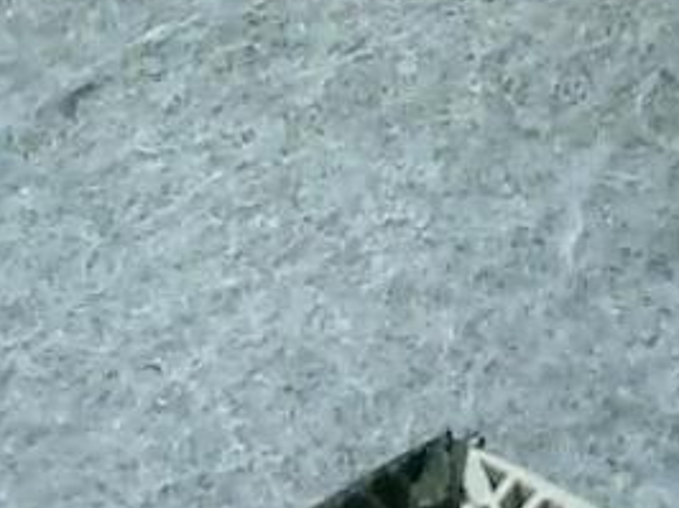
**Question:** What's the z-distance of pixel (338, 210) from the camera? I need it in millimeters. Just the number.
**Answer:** 183

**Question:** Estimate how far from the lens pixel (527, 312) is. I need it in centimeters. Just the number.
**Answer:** 17

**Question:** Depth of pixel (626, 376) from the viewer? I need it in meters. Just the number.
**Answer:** 0.16

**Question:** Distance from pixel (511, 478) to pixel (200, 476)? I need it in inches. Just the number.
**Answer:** 3

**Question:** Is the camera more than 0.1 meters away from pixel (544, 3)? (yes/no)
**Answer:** yes

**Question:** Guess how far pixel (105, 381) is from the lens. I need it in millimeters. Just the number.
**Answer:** 187

